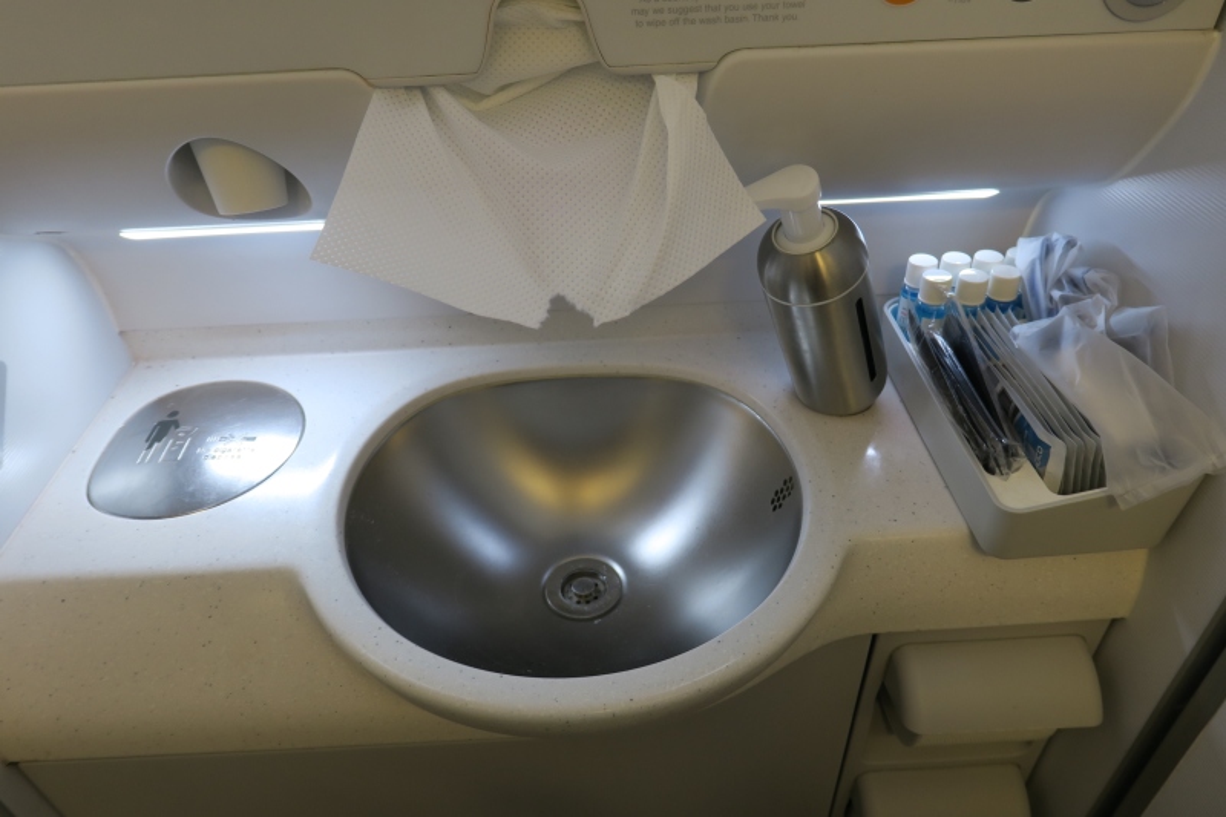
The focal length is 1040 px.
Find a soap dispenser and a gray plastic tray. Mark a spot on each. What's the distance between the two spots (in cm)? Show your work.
Soap dispenser: pixel (820, 296), depth ≈ 63.9 cm
Gray plastic tray: pixel (1024, 492), depth ≈ 60.2 cm
Offset across the image ≈ 16.2 cm
Depth offset = 63.9 - 60.2 = 3.7 cm
Straight-line distance = √(offset across the image² + depth offset²) = √(16.2² + 3.7²) = 16.6 cm
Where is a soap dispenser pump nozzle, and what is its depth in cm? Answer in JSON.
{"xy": [796, 207], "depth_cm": 61.5}
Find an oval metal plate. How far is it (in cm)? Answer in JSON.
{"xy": [196, 449], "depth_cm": 72.9}
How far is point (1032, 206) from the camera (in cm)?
75.3
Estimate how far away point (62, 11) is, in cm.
54.3
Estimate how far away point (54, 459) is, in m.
0.718
